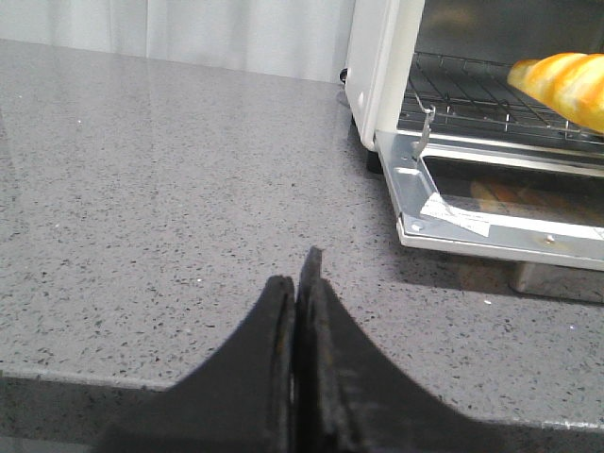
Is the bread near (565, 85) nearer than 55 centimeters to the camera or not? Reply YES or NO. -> YES.
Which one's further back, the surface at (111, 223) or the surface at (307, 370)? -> Probably the surface at (111, 223).
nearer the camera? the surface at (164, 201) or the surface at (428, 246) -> The surface at (428, 246) is nearer.
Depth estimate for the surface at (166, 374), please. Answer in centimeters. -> About 18.7 centimeters from the camera.
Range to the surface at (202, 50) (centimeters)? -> The depth is 72.5 centimeters.
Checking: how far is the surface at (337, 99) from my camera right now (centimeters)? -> Maybe 64.0 centimeters.
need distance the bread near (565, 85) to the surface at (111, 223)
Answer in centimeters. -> approx 32.7 centimeters
